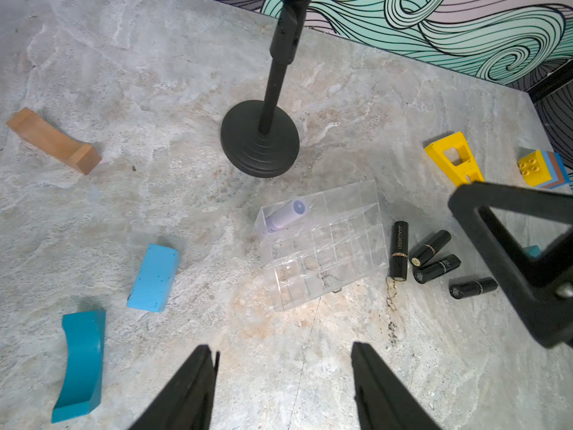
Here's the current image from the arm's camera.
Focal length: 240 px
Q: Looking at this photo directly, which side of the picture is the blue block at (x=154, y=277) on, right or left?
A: Left
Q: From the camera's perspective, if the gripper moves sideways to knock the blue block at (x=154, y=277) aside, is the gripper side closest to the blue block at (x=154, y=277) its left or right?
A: Left
